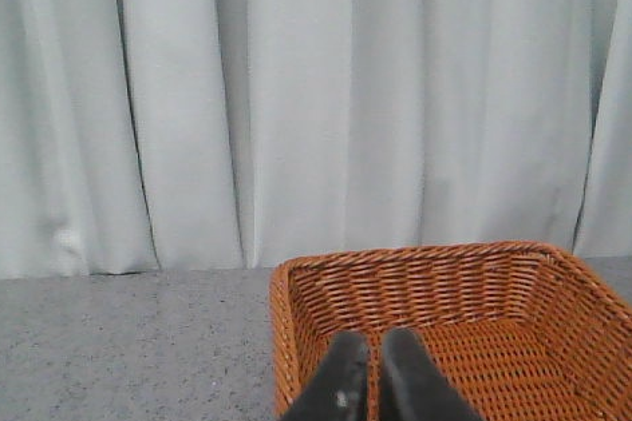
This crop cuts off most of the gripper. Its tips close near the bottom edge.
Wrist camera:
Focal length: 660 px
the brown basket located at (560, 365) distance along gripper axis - 31.6 cm.
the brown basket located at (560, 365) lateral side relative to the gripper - Right.
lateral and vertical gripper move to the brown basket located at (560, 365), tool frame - Right 14.2 cm; down 19.5 cm.
